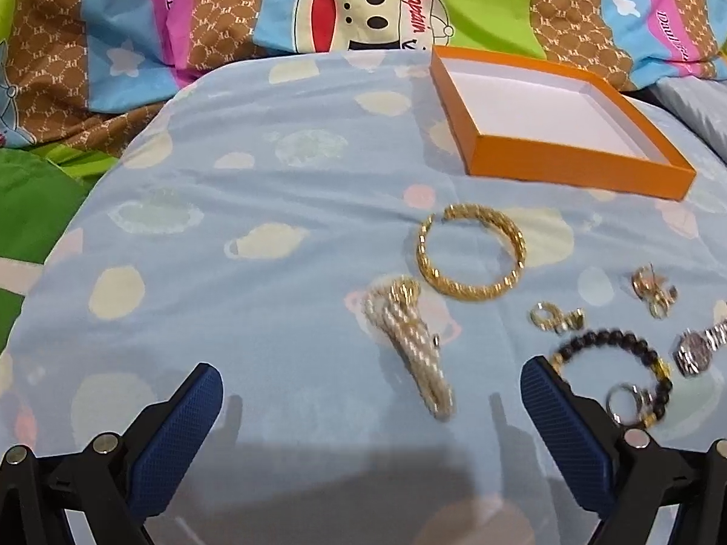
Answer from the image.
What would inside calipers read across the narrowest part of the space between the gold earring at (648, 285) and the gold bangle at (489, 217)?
About 7 cm.
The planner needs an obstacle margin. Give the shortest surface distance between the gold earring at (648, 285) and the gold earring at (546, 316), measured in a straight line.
About 5 cm.
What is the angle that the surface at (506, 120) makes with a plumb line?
About 89 degrees.
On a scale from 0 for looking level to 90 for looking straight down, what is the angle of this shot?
About 52 degrees.
